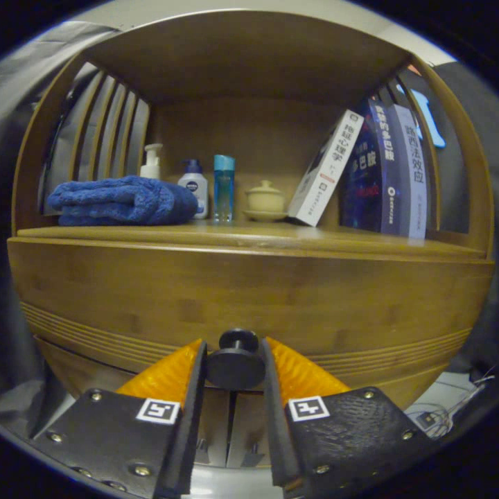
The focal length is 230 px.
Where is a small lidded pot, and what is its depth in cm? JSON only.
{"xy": [265, 199], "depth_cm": 37.8}
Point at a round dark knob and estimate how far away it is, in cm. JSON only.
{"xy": [236, 360], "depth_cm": 11.6}
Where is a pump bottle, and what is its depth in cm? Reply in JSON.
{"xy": [151, 163], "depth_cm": 41.2}
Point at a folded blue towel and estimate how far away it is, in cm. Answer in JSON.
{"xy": [122, 201], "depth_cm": 20.8}
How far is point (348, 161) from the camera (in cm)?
37.2
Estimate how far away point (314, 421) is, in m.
0.056
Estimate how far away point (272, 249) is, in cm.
14.4
